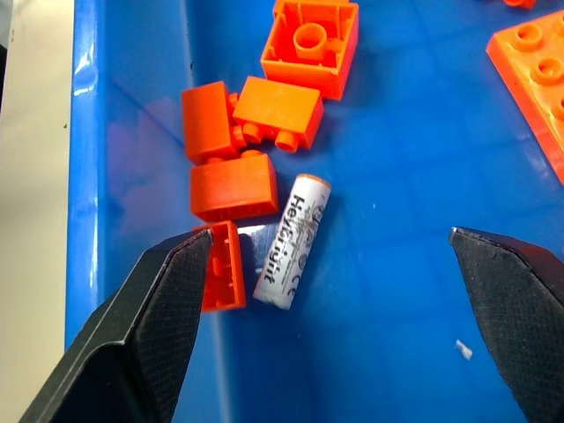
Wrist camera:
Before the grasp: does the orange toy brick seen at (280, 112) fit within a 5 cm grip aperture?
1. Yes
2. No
1. Yes
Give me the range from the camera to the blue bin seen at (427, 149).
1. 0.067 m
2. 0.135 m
2. 0.135 m
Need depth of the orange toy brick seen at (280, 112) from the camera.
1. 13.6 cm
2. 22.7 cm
1. 13.6 cm
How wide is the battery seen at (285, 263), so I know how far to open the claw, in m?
0.013 m
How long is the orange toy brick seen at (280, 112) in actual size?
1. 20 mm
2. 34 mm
2. 34 mm
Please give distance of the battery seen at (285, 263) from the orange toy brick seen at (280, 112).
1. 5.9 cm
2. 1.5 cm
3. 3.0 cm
1. 5.9 cm
